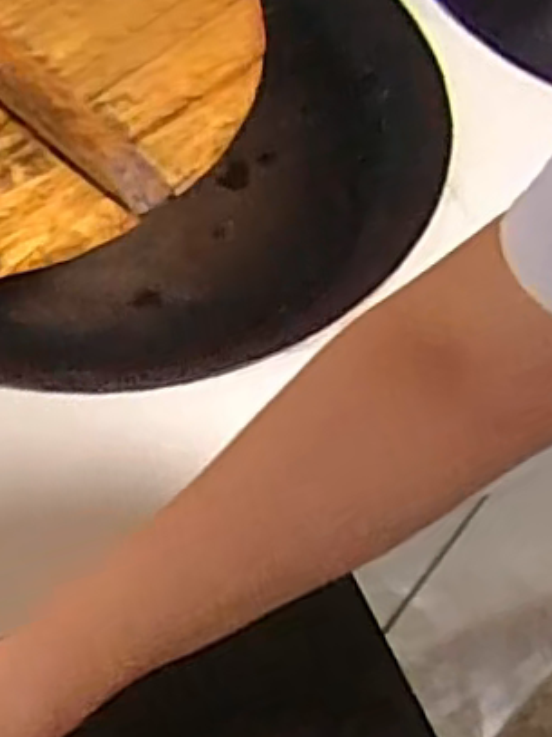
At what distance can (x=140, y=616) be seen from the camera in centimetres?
44.2

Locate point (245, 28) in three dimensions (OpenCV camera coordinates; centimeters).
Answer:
(-2.5, -27.3, 87.1)

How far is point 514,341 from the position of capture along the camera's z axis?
1.459 feet

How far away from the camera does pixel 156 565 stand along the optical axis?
45.1 centimetres

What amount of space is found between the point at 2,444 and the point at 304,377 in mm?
284

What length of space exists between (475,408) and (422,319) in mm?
44

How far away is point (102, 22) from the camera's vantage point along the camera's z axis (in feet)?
2.794

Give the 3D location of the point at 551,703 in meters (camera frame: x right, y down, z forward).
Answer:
(0.188, 0.231, 0.779)

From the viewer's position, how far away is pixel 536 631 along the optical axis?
1511 mm

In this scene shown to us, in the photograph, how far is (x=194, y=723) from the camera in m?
0.656

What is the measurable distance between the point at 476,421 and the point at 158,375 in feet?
1.070

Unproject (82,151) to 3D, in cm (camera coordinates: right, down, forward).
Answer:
(-13.5, -15.2, 74.8)

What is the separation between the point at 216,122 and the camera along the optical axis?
0.809 metres

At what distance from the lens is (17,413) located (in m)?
0.688

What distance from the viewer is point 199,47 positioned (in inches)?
33.55
